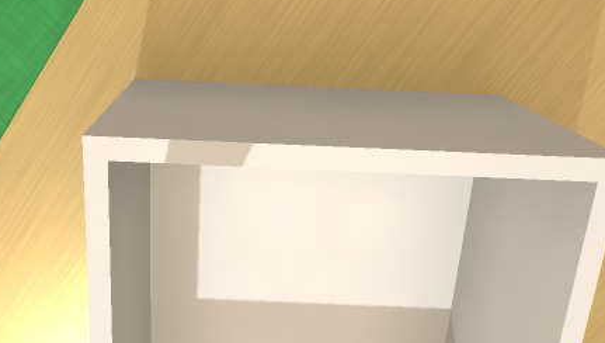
Give me the depth of the bin @ (343, 311).
283mm.
Give an estimate of the distance between pixel (79, 342) and the bin @ (343, 311).
111mm.
Estimate the true distance between pixel (191, 207) and pixel (68, 335).
79mm.
Which of pixel (347, 139) and pixel (483, 49) is at the greater distance from the camera?
Pixel (483, 49).
Checking: how far is pixel (68, 335) from my camera right now?
279mm.
